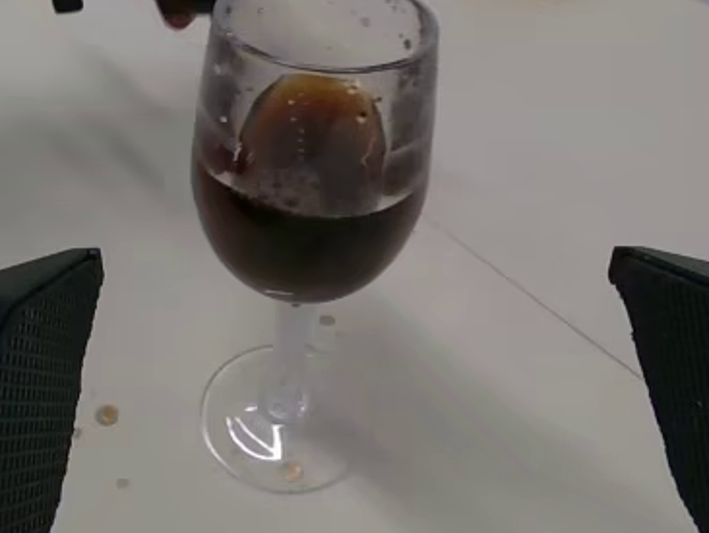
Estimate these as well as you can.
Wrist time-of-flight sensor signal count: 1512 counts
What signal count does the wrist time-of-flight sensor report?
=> The wrist time-of-flight sensor reports a signal count of 1512 counts.
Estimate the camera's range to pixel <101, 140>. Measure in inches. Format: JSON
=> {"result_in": 16.6}
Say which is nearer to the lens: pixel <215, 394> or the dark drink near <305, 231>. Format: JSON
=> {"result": "dark drink near <305, 231>"}
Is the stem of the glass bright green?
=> No, the stem of the glass is clear and colourless.
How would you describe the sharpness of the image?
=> The image is somewhat soft and lacks fine detail.
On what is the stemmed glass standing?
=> On a white surface.
